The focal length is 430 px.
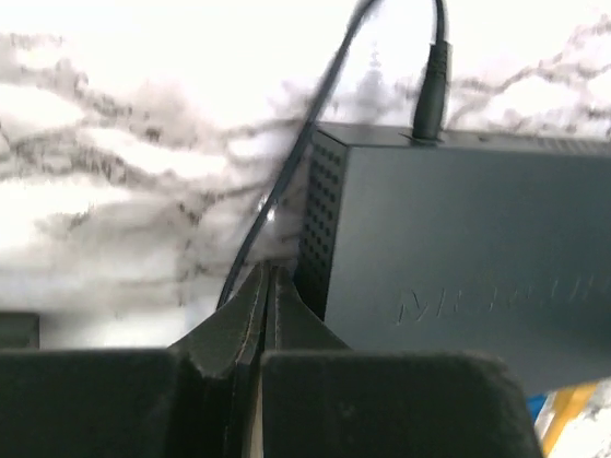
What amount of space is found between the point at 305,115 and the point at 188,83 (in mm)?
36

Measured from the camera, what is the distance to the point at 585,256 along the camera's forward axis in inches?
5.83

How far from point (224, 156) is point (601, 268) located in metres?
0.137

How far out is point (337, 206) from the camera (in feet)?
0.368

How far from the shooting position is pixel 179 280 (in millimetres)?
144

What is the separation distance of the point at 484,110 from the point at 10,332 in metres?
0.168

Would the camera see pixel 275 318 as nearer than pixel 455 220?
Yes

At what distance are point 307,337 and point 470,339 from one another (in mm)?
82

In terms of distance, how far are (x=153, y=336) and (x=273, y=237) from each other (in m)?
0.055

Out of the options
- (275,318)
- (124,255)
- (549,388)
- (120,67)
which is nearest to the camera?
(275,318)

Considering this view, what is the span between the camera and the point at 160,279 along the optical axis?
142 millimetres

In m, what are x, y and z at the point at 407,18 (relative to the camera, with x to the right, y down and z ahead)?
(0.031, -0.064, 0.129)

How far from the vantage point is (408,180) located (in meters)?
0.114

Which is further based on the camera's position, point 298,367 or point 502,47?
point 502,47

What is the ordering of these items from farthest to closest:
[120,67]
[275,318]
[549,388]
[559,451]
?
[559,451] → [549,388] → [120,67] → [275,318]

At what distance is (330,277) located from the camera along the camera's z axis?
4.65 inches

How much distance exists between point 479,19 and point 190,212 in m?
0.110

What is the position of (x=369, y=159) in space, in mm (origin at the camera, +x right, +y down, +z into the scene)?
(16, -18, 108)

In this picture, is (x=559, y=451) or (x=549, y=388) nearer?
(x=549, y=388)

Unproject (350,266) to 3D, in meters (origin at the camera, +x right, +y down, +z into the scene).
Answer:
(0.012, 0.010, 0.118)

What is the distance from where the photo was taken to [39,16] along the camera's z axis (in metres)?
0.104

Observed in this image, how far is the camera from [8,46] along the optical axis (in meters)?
0.105

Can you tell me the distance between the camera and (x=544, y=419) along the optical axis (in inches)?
9.01
